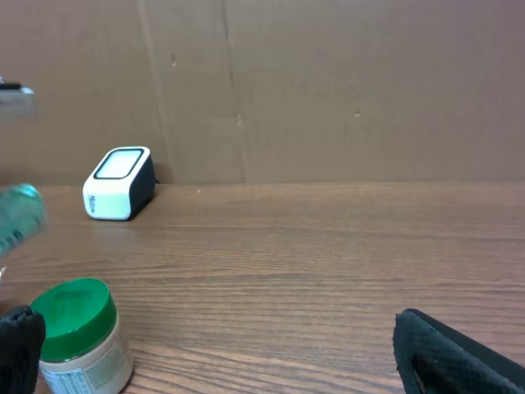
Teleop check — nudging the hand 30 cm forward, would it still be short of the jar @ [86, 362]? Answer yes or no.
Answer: No.
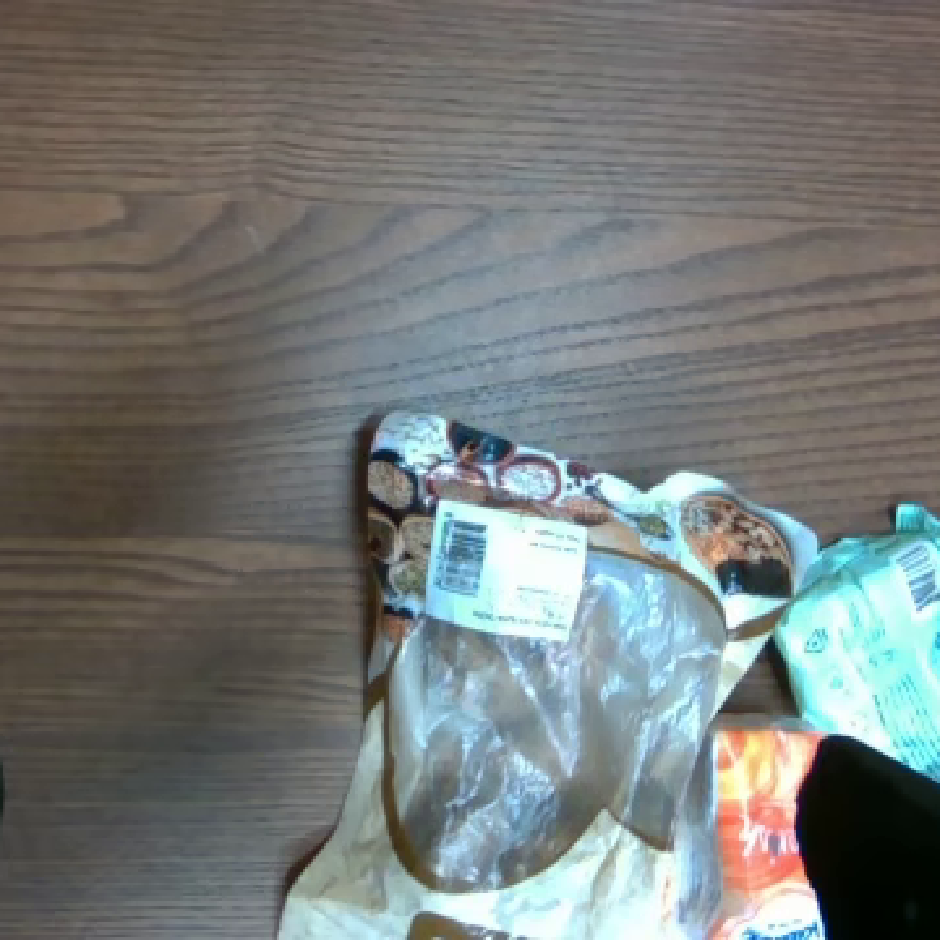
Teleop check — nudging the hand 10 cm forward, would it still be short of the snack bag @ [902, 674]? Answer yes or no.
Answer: Yes.
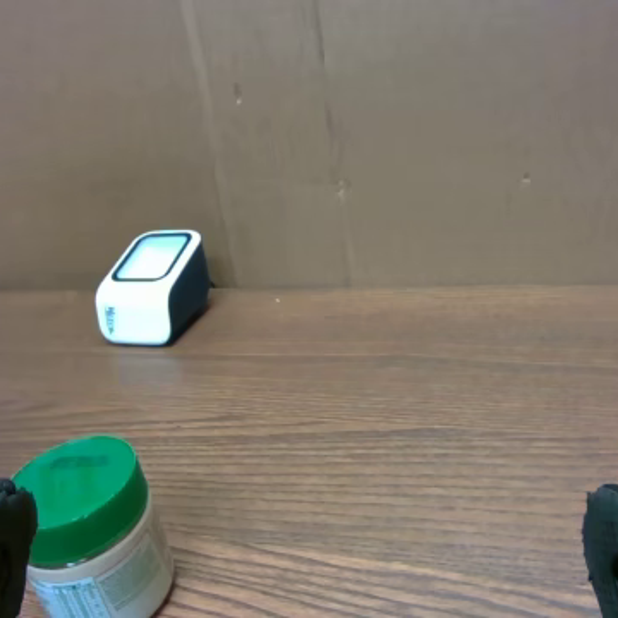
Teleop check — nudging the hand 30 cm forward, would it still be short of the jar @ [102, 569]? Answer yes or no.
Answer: No.
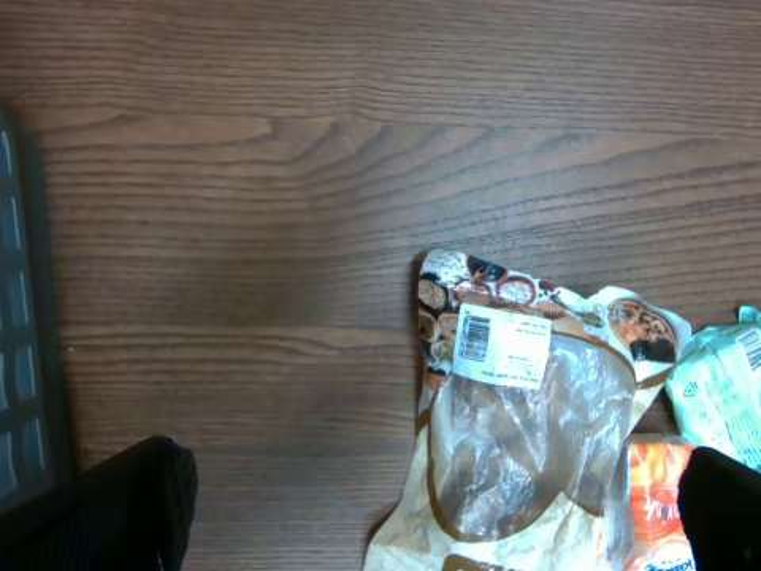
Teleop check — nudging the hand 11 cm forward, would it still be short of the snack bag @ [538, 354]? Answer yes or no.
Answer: Yes.
